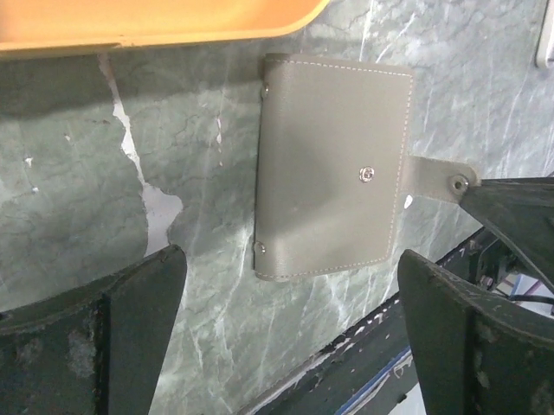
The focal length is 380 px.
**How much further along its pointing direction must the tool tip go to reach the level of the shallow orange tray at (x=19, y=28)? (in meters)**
0.025 m forward.

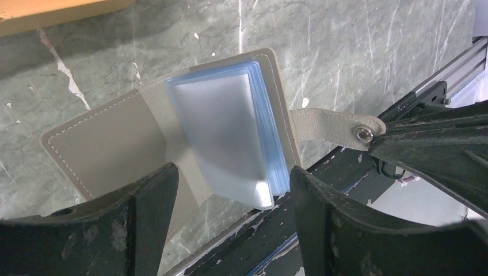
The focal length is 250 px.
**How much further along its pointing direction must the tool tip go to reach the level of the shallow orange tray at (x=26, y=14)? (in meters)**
0.016 m forward.

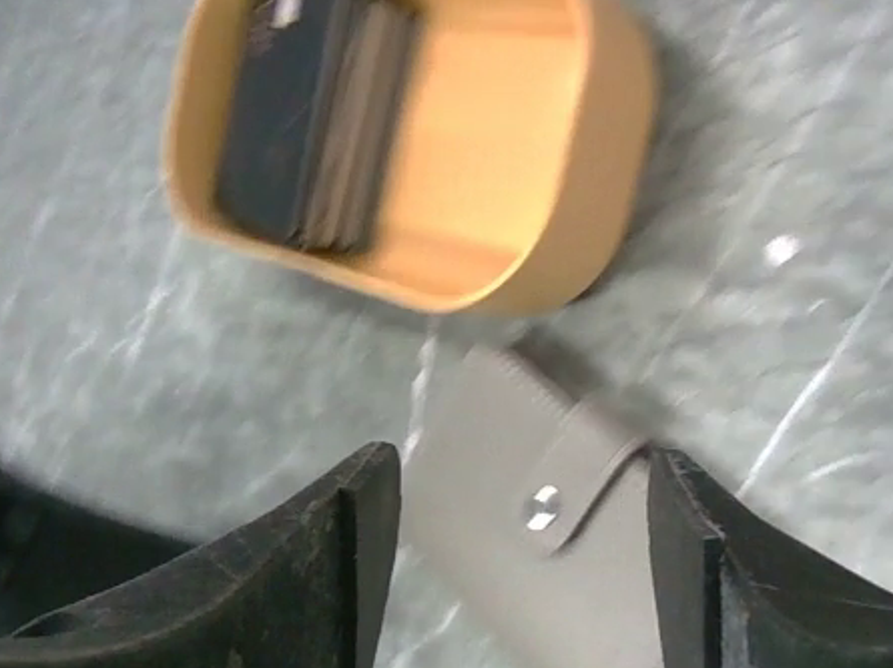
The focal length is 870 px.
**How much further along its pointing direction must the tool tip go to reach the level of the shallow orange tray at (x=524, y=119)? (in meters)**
0.151 m forward.

